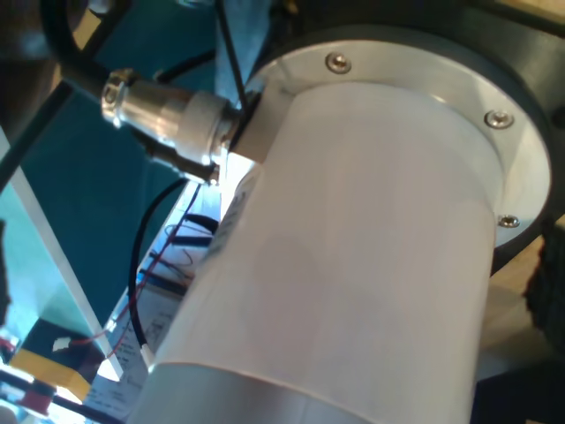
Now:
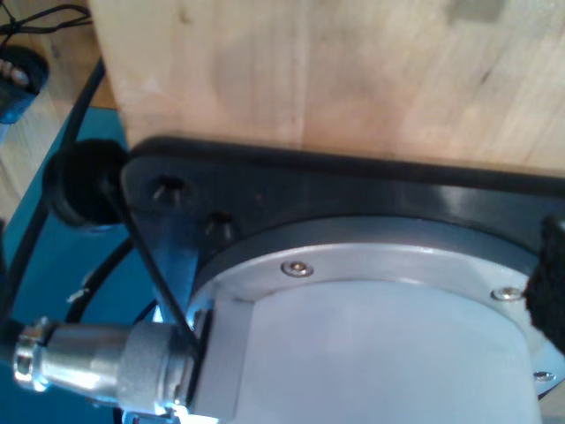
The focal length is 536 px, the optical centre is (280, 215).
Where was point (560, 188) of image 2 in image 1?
[560, 34]
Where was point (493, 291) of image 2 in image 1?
[486, 115]
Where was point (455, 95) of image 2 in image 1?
out of view
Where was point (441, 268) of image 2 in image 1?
[450, 78]
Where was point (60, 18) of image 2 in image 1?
out of view
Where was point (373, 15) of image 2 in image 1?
out of view
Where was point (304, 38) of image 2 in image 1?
out of view
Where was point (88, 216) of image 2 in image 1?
out of view
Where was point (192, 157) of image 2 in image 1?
out of view
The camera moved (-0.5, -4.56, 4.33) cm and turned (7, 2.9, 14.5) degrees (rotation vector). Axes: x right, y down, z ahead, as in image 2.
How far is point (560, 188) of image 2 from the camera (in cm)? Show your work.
Same point in image 1: (560, 34)
Lens distortion: small
Corrected for the turn = (560, 34) rotated by (-7, -2.9, -14.5) degrees = (474, 51)
Disparity in y = 51 - 188 = -137 px
Pixels from centre = 51 - 215 = -164 px
Depth = (focal length * move down - pixels from centre * move ahead) / disparity = (536 * (-4.56) - (-164) * 4.33) / (-137) = (-2444.16 - (-710.12)) / (-137) = -1734.04 / (-137) = 12.7 cm
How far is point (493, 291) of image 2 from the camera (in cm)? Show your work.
Same point in image 1: (486, 115)
Lens distortion: small
Corrected for the turn = (486, 115) rotated by (-7, -2.9, -14.5) degrees = (430, 139)
Disparity in y = 139 - 291 = -152 px
Pixels from centre = 139 - 215 = -76 px
Depth = (focal length * move down - pixels from centre * move ahead) / disparity = (536 * (-4.56) - (-76) * 4.33) / (-152) = (-2444.16 - (-329.08)) / (-152) = -2115.08 / (-152) = 13.9 cm
